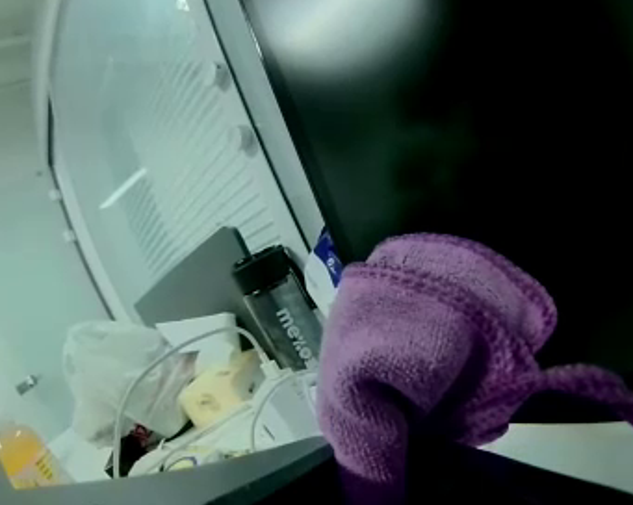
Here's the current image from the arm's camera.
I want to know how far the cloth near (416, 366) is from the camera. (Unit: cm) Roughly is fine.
7 centimetres

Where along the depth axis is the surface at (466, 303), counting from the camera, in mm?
72 millimetres

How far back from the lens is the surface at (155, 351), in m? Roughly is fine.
0.45 metres

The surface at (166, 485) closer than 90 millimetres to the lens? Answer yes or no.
yes

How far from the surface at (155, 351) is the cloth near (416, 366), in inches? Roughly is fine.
20 inches

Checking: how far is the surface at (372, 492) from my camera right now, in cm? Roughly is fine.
7 centimetres

